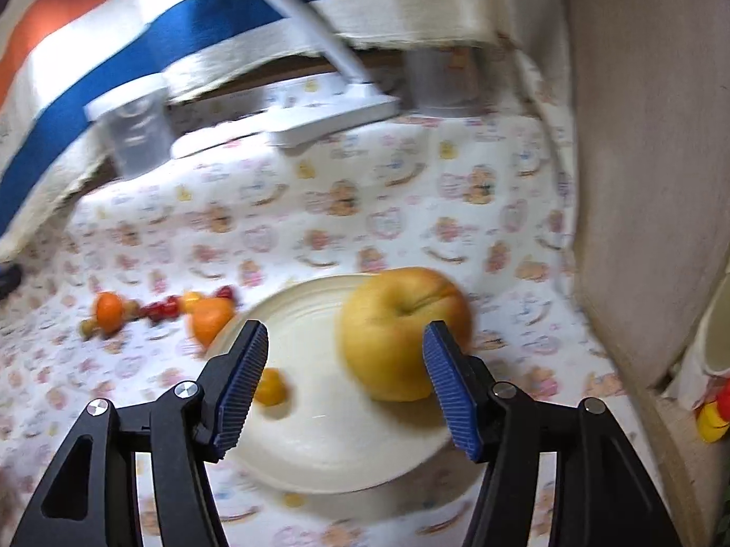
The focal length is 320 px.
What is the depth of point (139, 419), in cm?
6.2
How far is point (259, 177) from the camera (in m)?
0.295
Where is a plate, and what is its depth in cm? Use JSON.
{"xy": [333, 439], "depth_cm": 18.3}
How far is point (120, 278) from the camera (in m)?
0.363
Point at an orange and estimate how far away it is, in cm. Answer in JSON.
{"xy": [209, 314], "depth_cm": 25.9}
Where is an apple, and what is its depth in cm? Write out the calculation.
Location: (385, 316)
Opposite edges: (359, 381), (446, 277)
Size in pixels = √((446 − 359)² + (381 − 277)²) = 136 px
Physical size ≈ 8.1 cm
Depth = focal length × physical size ÷ size in pixels = 320 × 8.1 ÷ 136 = 19.1 cm
